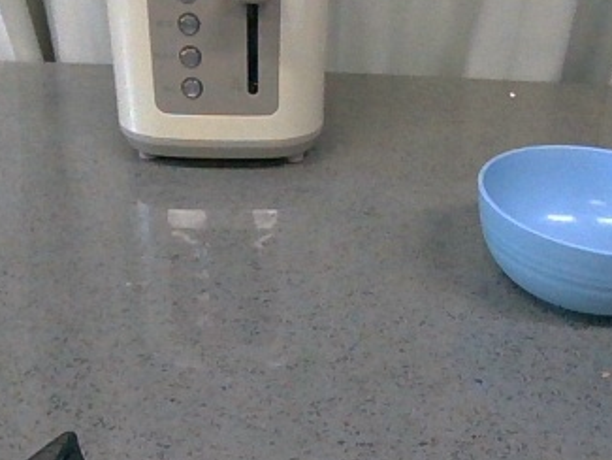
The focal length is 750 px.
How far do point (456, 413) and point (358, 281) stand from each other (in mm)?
115

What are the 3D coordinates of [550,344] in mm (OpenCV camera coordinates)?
(123, 58, 372)

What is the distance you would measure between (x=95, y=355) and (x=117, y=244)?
0.367 ft

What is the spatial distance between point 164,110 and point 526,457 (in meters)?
0.341

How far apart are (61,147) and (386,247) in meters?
0.280

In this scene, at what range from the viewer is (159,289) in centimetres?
40.9

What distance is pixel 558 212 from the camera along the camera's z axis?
0.454 m

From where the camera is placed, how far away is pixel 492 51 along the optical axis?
774 mm

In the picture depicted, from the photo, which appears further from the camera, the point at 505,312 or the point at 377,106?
the point at 377,106

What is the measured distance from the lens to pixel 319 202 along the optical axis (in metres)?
0.513

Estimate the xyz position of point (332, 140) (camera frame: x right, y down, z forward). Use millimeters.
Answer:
(22, -71, 617)

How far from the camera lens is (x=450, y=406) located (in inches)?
12.91

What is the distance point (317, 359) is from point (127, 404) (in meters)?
0.091

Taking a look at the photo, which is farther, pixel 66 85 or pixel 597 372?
pixel 66 85

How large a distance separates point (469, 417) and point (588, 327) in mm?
105

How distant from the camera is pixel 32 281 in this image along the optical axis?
0.411 meters

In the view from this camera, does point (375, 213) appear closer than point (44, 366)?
No

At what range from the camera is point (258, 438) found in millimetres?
307

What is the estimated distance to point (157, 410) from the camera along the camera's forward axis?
0.320 metres

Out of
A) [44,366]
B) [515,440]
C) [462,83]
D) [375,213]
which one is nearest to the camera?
[515,440]

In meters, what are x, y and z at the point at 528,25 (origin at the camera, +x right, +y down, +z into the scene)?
(0.220, -0.201, 0.759)

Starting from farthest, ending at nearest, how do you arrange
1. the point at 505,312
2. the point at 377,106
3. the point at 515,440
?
the point at 377,106
the point at 505,312
the point at 515,440

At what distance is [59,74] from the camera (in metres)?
0.755
